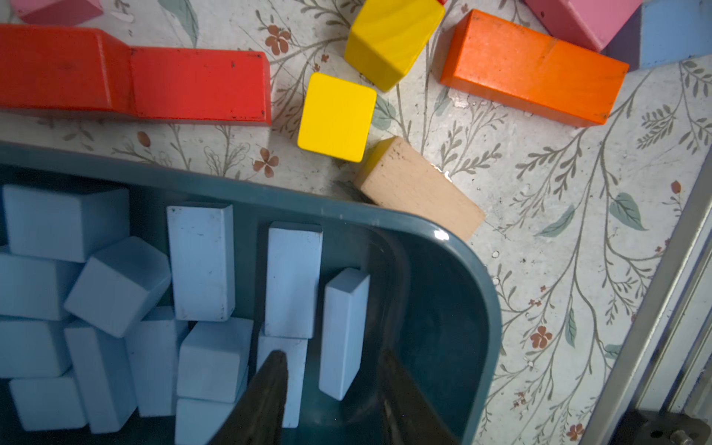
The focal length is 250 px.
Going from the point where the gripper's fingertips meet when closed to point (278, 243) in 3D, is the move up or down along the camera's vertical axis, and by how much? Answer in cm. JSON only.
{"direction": "up", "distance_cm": 4.0}

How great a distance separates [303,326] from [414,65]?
0.14m

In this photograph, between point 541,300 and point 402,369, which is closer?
point 402,369

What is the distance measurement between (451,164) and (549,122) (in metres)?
0.06

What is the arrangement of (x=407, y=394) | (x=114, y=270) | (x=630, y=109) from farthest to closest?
(x=630, y=109) > (x=114, y=270) > (x=407, y=394)

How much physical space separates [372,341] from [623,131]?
19.1 cm

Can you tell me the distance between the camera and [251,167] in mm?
133

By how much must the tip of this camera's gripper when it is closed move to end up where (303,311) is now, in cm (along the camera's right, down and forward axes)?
(-1.8, -0.6, 3.4)

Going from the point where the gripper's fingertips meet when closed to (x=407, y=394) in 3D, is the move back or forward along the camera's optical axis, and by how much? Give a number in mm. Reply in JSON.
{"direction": "back", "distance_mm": 22}

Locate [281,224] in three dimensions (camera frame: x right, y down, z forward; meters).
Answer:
(-0.030, 0.002, 0.130)

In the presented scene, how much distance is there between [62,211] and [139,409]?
0.346 feet

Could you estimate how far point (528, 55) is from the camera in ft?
0.39

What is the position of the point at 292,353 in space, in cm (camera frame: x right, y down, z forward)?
(-2.5, 6.7, 13.4)

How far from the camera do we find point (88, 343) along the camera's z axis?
11.4 centimetres

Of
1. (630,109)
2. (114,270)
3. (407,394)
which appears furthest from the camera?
(630,109)

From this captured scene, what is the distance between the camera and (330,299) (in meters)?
0.12

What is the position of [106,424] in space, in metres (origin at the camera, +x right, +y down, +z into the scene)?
(-0.115, 0.095, 0.123)

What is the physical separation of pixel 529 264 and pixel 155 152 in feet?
0.74

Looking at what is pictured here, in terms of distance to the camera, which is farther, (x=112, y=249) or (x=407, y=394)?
(x=112, y=249)

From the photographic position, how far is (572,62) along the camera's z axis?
12.3 centimetres

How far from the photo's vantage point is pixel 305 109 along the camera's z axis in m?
0.10

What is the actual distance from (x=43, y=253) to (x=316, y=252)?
0.12 m

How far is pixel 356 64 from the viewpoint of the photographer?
0.12 m

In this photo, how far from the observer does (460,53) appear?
0.12 meters

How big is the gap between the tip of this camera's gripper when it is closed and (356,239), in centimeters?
6.3

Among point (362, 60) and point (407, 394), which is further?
point (362, 60)

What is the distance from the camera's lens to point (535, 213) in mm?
151
